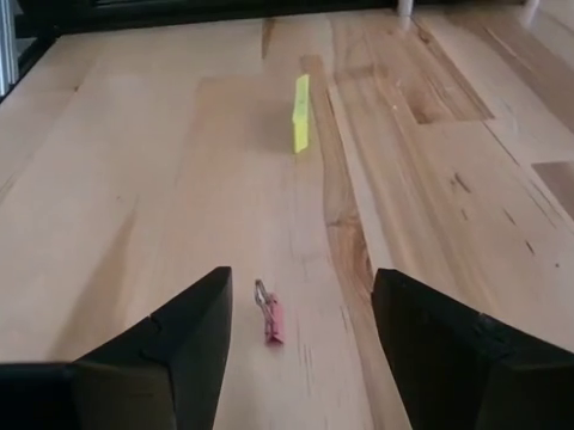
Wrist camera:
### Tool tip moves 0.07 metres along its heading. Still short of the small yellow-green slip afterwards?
yes

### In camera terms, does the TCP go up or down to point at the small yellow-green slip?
up

